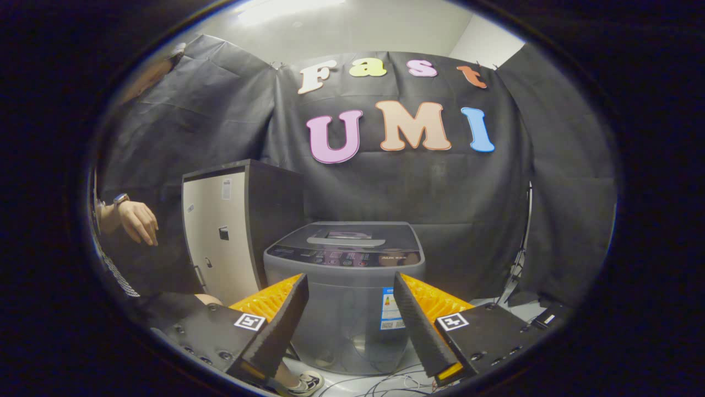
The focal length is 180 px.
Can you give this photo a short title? Gripper Facing a Washing Machine
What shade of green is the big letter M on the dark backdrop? It's not green; it's tan or peach.
Can you tell if the point at (389, 207) is more than 37 centimeters away from the camera? Yep.
Could you estimate how far the small grey top-loading washing machine @ (345, 286) is from the camera, in cm? Just the number. 30.4
Depth-wise, which is further back, the point at (473, 148) or the point at (332, 322)? point at (473, 148)
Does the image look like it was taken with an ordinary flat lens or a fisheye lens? A fisheye lens, with dark rounded edges.
I want to know how far the point at (329, 115) is from the camera. Answer in cm. Just the number. 78.6
